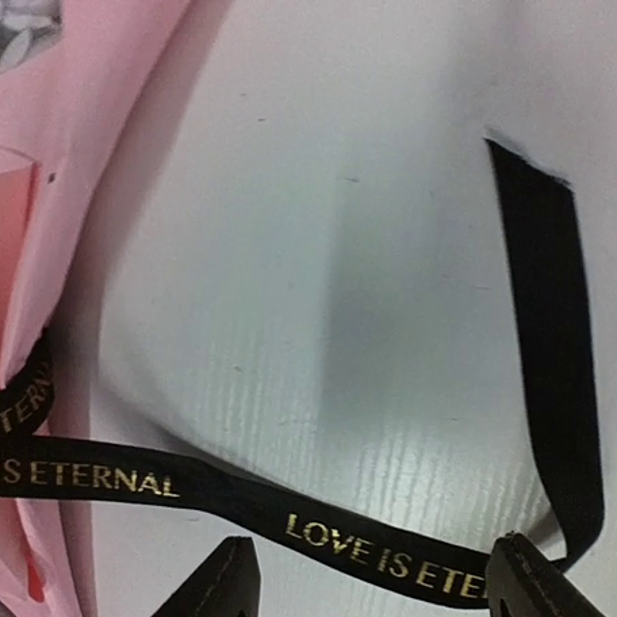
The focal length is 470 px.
How far is it from the fingertips to the paper at 30,271, in inches? Leave out the unit.
6
What distance is the ribbon at 382,541 from the camera at, in inches? Leave out the unit.
6
If the jaws kept going straight ahead, would they pass within 1.3 inches of the ribbon at 382,541?
no
